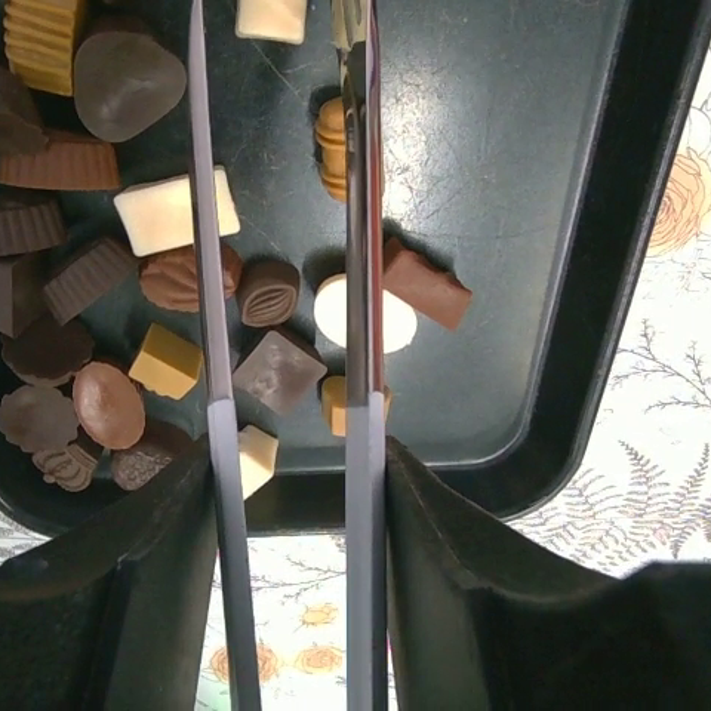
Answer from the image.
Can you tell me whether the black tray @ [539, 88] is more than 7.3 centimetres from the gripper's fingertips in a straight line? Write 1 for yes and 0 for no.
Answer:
1
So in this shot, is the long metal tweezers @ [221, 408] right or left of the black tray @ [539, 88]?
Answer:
left
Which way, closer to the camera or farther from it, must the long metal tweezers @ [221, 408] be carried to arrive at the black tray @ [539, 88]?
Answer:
farther
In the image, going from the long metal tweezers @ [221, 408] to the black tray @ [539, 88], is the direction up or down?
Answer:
up
